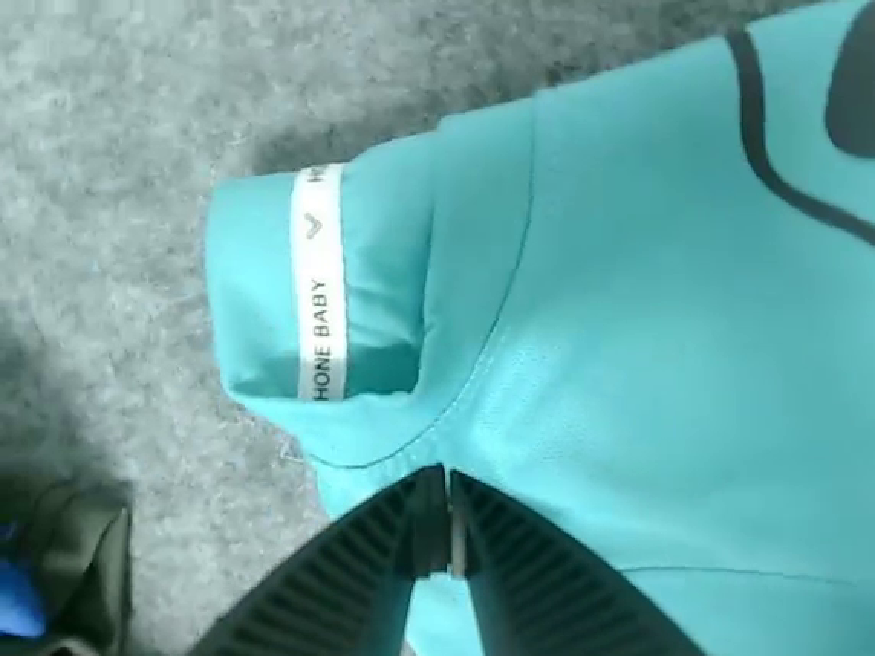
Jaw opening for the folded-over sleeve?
6.6 centimetres wide.
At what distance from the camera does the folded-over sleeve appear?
The camera is 14.5 centimetres from the folded-over sleeve.
